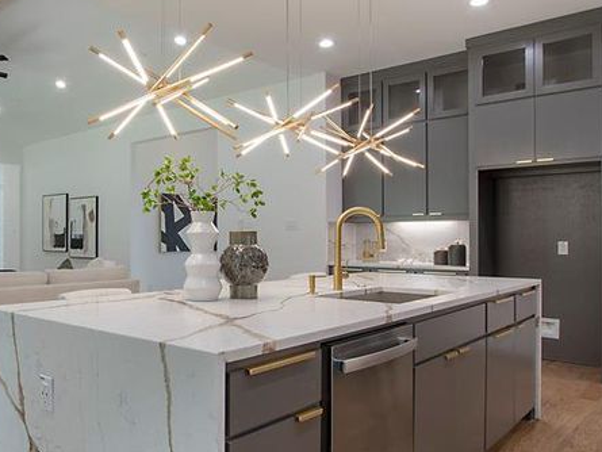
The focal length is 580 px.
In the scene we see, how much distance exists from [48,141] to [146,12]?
643 centimetres

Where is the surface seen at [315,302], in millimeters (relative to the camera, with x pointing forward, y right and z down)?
(2416, 44, 314)

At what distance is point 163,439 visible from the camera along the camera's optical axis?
4.64 ft

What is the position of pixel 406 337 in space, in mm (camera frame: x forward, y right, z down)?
(2167, 353, 399)

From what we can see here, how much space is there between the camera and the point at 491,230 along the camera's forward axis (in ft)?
19.5

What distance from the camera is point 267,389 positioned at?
1.49m

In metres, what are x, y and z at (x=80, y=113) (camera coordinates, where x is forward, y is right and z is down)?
(8.59, -3.48, -1.79)

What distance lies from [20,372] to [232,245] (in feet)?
3.16

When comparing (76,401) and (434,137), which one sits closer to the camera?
(76,401)

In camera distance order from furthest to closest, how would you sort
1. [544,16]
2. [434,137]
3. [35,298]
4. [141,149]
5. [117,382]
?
1. [141,149]
2. [434,137]
3. [544,16]
4. [35,298]
5. [117,382]

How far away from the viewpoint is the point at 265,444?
1.47 meters

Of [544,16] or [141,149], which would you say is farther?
[141,149]

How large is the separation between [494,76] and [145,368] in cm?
495

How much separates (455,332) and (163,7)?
10.5 ft

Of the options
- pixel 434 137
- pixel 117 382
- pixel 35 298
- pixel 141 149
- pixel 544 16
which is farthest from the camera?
pixel 141 149

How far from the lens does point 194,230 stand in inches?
86.9

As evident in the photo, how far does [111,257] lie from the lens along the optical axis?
8797 millimetres

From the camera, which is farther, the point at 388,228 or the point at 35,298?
the point at 388,228

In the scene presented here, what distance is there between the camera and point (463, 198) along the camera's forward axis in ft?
19.5

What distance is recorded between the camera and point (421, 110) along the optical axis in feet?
20.3

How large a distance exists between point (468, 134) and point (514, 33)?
908mm

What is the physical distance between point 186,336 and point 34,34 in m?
6.19

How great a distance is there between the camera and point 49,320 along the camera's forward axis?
5.60 ft
